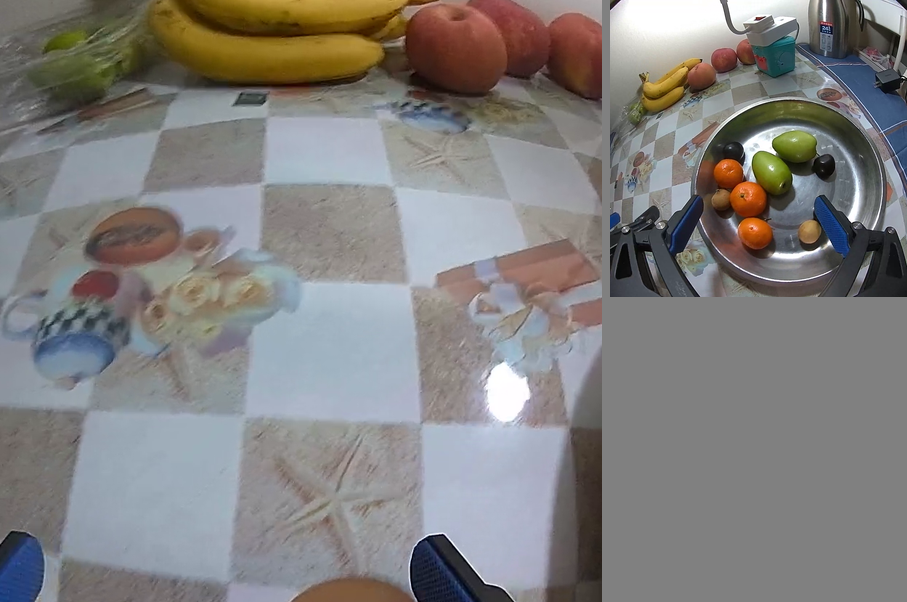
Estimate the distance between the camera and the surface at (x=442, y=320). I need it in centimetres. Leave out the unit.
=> 18.2
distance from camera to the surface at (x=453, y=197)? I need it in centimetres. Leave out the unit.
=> 22.1
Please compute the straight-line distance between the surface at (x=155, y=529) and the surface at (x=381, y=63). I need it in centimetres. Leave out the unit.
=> 34.5
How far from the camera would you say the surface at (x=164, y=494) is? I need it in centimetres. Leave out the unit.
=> 14.5
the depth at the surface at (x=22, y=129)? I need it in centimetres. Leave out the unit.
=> 30.0
